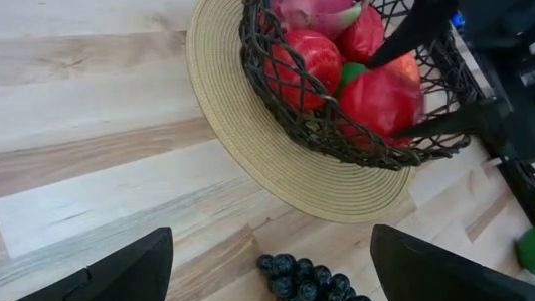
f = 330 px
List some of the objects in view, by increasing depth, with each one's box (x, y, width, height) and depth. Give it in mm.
red bell pepper: [339, 68, 84, 83]; 305 mm
red bell pepper: [264, 30, 78, 81]; 322 mm
green fruit: [334, 63, 34, 36]; 345 mm
round woven placemat: [186, 0, 225, 222]; 378 mm

